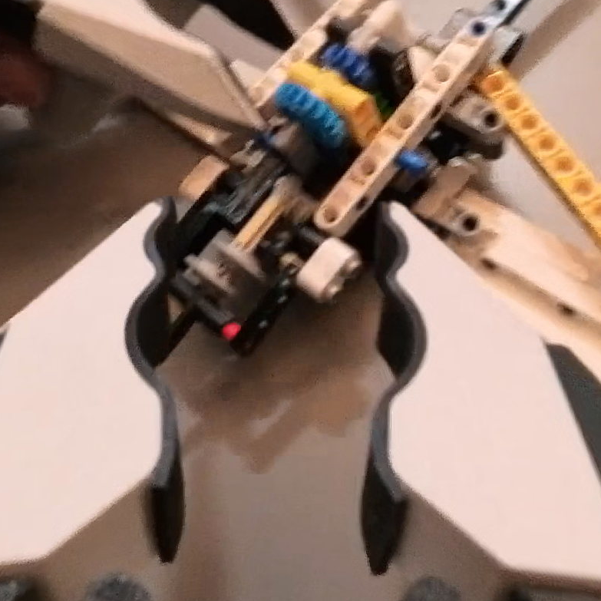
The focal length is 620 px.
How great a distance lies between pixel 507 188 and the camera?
0.642ft

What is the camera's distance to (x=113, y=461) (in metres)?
0.07

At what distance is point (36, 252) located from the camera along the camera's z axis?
0.746 ft

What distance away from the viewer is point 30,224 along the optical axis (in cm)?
23.4

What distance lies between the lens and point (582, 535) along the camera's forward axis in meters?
0.07

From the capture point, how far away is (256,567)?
16.6 cm

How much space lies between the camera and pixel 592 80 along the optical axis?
0.675 feet

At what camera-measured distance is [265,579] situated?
0.17m
